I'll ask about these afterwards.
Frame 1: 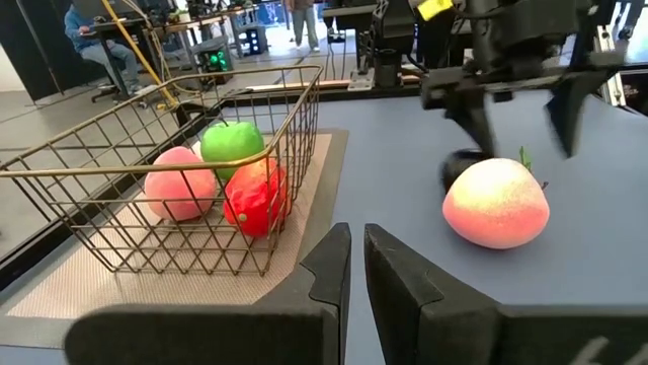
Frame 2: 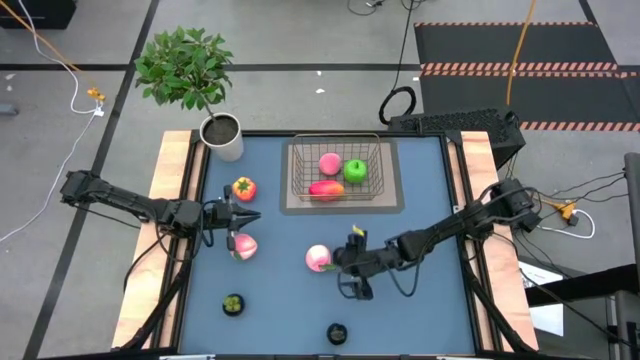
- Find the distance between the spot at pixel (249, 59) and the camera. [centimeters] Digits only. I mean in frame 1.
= 458.8
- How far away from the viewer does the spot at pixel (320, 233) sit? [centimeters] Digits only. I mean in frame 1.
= 34.3
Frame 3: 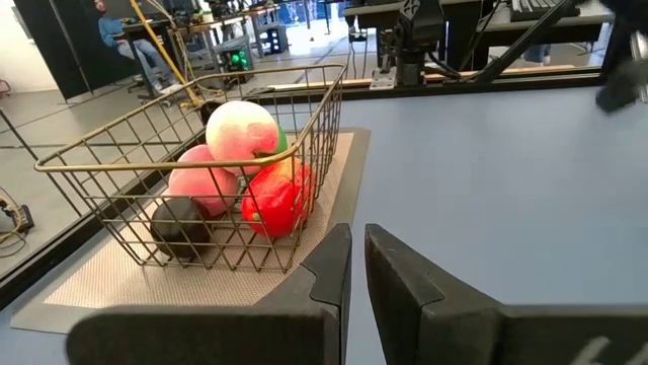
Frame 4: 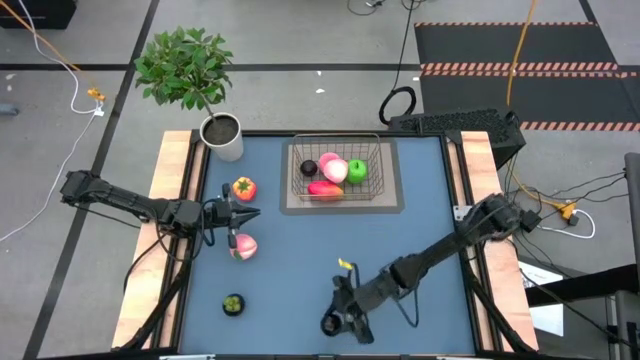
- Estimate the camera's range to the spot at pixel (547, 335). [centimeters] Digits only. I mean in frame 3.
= 3.4
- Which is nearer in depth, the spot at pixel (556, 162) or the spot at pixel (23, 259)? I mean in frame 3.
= spot at pixel (23, 259)
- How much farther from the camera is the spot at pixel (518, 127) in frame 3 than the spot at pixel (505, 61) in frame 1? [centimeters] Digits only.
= 20.9
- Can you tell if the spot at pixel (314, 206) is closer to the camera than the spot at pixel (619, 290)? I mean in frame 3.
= no
